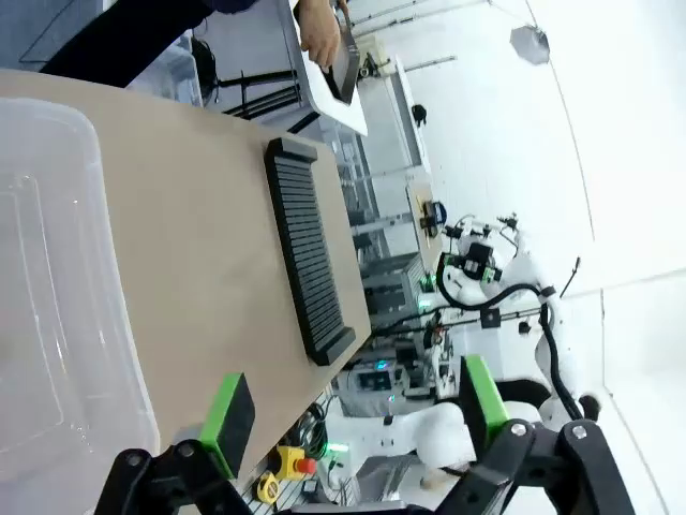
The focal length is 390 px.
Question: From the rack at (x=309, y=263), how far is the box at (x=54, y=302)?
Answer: Best guess: 571mm.

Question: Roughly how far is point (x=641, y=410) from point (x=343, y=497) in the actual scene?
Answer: They're about 3943mm apart.

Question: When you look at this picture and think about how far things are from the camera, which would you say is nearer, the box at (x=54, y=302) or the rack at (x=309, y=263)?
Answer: The box is in front.

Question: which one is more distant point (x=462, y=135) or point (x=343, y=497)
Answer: point (x=462, y=135)

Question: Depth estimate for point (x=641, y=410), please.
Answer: Approximately 3105mm.

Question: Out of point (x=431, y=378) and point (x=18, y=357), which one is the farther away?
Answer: It's point (x=431, y=378).

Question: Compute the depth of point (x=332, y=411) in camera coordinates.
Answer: Estimated at 1090mm.

